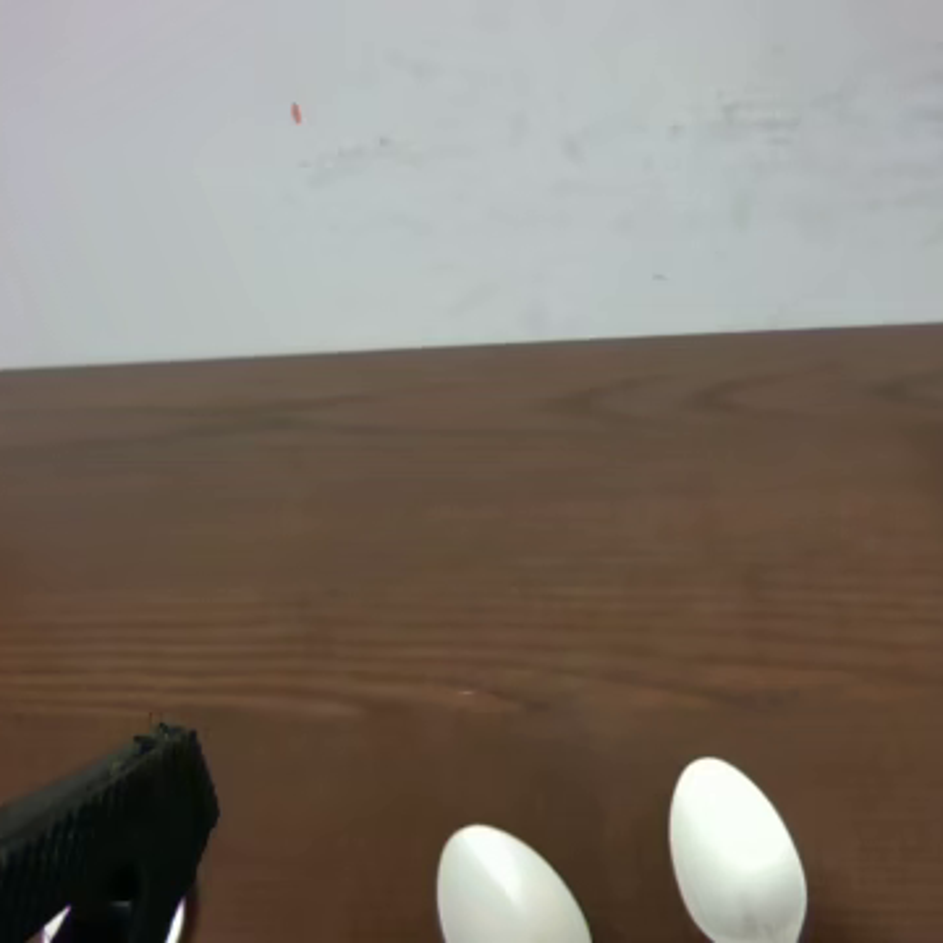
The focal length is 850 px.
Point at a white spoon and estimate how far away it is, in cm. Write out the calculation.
Position in the image: (732, 842)
Edge pixels: (671, 850), (795, 850)
Size in pixels = 795 - 671 = 124 px
Real size ≈ 3.7 cm
Depth = focal length · real size / size in pixels = 850 · 3.7 / 124 = 25.4 cm
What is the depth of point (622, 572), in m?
0.390
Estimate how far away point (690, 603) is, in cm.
36.9
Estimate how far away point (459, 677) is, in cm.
33.8
